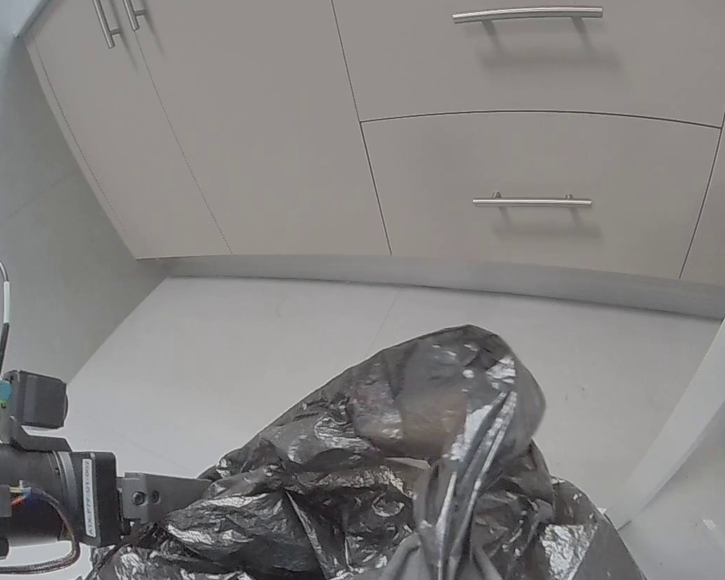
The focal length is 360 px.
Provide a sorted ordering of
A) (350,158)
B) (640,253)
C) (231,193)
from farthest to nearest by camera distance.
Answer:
(231,193) → (350,158) → (640,253)

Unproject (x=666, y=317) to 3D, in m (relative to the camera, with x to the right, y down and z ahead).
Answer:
(0.513, 0.030, 0.486)

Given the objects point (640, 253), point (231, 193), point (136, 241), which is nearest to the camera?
point (640, 253)

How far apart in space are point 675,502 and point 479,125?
0.519 metres

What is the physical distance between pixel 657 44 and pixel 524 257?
0.329 m

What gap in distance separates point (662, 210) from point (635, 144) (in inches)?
3.79

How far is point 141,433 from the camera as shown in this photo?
0.608 metres

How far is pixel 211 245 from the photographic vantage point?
0.798 meters

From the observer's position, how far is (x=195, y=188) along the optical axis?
2.319 ft

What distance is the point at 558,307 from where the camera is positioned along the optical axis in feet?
1.887

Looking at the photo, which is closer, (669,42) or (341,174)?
(669,42)

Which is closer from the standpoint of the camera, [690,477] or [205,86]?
[690,477]

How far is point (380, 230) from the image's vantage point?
59.4 centimetres

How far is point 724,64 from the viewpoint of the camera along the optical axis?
23.9 centimetres

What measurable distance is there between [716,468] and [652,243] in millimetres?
313

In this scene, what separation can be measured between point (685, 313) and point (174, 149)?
96.9cm

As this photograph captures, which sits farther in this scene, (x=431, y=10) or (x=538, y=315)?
(x=538, y=315)

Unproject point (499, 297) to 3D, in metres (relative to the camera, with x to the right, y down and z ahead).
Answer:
(0.247, 0.009, 0.634)

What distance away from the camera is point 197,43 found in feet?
1.644

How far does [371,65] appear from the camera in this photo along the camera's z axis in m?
0.433

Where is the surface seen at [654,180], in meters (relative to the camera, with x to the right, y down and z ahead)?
(0.346, -0.149, 0.355)

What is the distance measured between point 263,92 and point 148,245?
1.926 ft

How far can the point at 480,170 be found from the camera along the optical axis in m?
0.461
